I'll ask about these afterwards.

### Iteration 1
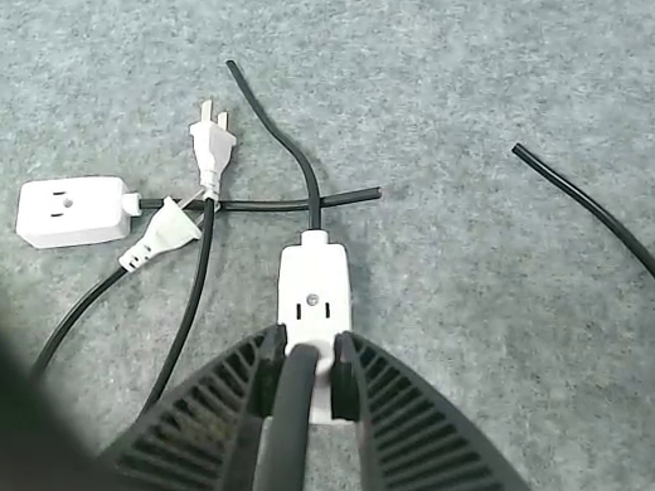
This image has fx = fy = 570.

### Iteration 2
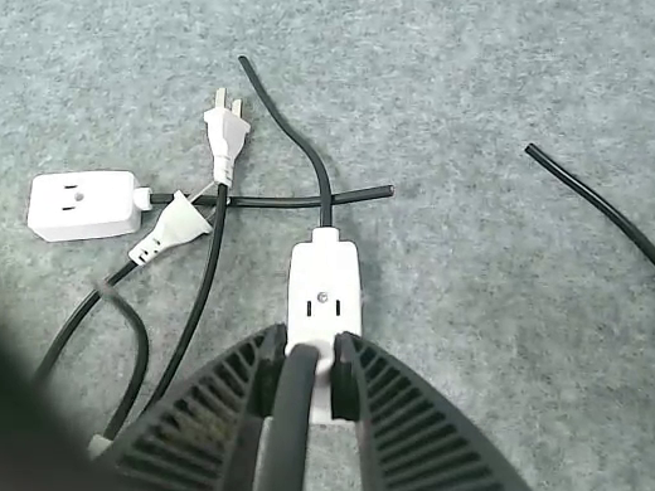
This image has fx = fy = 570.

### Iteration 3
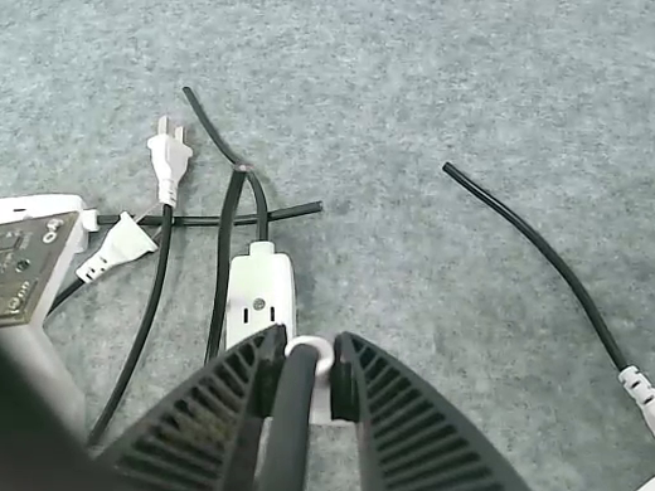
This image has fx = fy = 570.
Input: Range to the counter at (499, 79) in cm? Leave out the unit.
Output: 31.3
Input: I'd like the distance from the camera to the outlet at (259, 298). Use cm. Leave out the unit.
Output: 25.8
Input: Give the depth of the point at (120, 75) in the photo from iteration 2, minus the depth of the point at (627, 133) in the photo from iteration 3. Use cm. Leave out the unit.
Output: 4.9
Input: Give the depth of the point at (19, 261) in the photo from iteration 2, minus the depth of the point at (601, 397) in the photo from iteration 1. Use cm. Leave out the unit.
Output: 7.8
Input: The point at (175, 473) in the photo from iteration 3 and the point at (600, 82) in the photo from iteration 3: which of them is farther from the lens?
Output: point at (600, 82) in the photo from iteration 3
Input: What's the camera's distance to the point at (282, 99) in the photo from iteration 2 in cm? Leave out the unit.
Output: 30.5
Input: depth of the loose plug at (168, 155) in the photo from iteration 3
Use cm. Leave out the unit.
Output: 30.5
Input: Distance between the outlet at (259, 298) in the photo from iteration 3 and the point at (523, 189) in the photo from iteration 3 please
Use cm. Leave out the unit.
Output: 14.2
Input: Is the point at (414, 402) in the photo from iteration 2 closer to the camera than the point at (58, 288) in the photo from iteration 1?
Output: yes
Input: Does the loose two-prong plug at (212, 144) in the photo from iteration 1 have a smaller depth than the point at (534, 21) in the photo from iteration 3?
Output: yes
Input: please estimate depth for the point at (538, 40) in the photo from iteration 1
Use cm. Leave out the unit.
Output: 28.6
